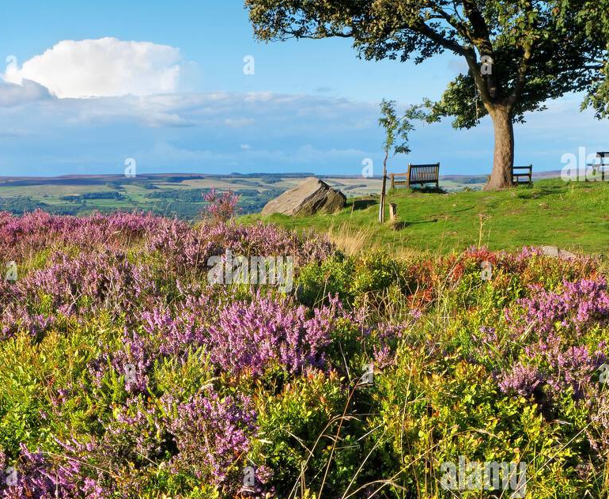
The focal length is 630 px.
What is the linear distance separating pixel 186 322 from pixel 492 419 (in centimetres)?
236

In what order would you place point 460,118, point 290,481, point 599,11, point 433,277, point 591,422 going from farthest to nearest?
point 460,118 > point 599,11 > point 433,277 > point 591,422 > point 290,481

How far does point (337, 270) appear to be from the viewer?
731cm

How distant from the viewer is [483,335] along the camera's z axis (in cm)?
510

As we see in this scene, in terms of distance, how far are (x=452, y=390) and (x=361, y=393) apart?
0.58 metres

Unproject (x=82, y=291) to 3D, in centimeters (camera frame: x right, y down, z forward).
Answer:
(-228, 43, 628)

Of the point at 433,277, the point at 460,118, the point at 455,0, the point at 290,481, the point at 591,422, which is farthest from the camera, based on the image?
the point at 460,118

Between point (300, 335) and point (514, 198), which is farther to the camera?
point (514, 198)

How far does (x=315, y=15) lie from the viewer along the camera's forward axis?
26747 mm

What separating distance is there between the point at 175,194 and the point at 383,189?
30.2 feet

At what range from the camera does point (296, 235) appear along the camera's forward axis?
900 centimetres

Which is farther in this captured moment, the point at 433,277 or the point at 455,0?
the point at 455,0

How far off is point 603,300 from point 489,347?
1.62m

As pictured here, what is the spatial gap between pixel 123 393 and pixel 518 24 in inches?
928

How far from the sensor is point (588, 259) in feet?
30.4

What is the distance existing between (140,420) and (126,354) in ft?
2.87

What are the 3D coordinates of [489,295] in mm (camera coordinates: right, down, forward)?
(1901, 488, 6660)

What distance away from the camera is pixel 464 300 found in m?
7.01

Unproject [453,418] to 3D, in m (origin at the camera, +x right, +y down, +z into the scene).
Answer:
(0.87, 1.00, 3.71)

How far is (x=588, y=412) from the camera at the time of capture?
13.5 feet

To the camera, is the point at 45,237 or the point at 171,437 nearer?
the point at 171,437

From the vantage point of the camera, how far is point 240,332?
4.41m

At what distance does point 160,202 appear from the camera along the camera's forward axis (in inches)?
499
